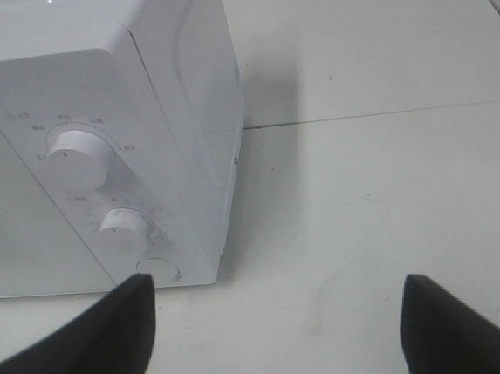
**Question:** The distance from the gripper fingertips to the round button at (x=80, y=157) is what?
**Answer:** 20.0 cm.

